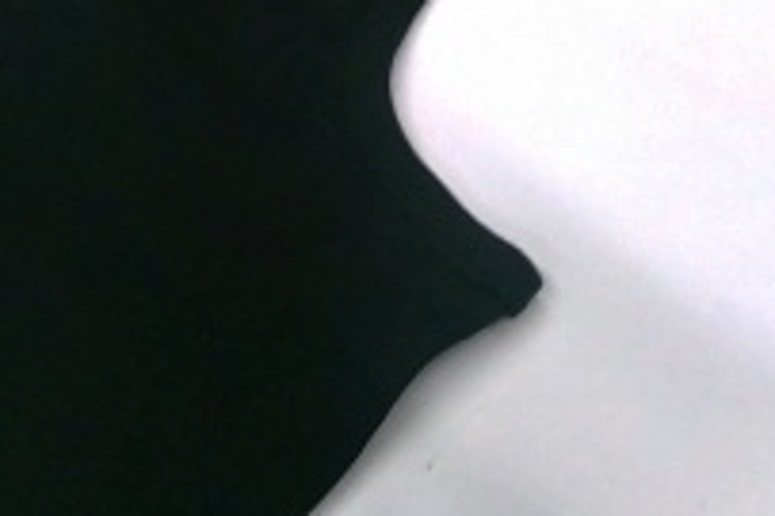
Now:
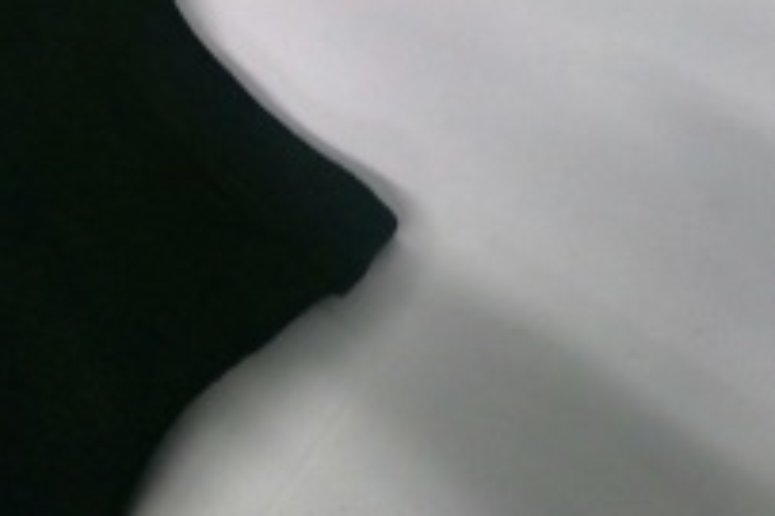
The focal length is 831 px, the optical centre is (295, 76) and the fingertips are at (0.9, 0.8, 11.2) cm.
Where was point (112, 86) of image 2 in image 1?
[362, 175]
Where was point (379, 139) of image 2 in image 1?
[522, 236]
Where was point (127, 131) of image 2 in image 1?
[372, 203]
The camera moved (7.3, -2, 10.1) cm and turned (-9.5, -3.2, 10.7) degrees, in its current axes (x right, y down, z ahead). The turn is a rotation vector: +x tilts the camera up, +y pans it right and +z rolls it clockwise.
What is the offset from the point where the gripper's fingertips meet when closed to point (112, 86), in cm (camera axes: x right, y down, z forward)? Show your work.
In image 1: (362, 175)
Lens distortion: small
With the camera's turn undone = (362, 175) rotated by (9.5, 3.2, -10.7) degrees = (413, 19)
Parallax in x = 413 - 112 = 301 px
Pixels from centre = 413 - 295 = 118 px
Depth = (focal length * move right - pixels from centre * move ahead) / parallax = (831 * 7.3 - 118 * 10.1) / 301 = (6066.3 - 1191.8) / 301 = 4874.5 / 301 = 16.2 cm
Right of the camera = (x - centre x) * depth / focal length = (112 - 295) * 16.2 / 831 = -3.6 cm
Down from the camera = (y - centre y) * depth / focal length = (86 - 76) * 16.2 / 831 = 0.2 cm
Offset = (right, down, depth) - fingertips = (-3.6, 0.2, 16.2) - (0.9, 0.8, 11.2) = (-4.5, -0.6, 5.0) cm
Between the fingers? no
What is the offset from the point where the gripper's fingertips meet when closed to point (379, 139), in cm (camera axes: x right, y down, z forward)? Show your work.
In image 1: (522, 236)
Lens distortion: small
With the camera's turn undone = (522, 236) rotated by (9.5, 3.2, -10.7) degrees = (582, 49)
Parallax in x = 582 - 379 = 203 px
Pixels from centre = 582 - 295 = 287 px
Depth = (focal length * move right - pixels from centre * move ahead) / parallax = (831 * 7.3 - 287 * 10.1) / 203 = (6066.3 - 2898.7) / 203 = 3167.6 / 203 = 15.6 cm
Right of the camera = (x - centre x) * depth / focal length = (379 - 295) * 15.6 / 831 = 1.6 cm
Down from the camera = (y - centre y) * depth / focal length = (139 - 76) * 15.6 / 831 = 1.2 cm
Offset = (right, down, depth) - fingertips = (1.6, 1.2, 15.6) - (0.9, 0.8, 11.2) = (0.7, 0.4, 4.4) cm
Between the fingers? no
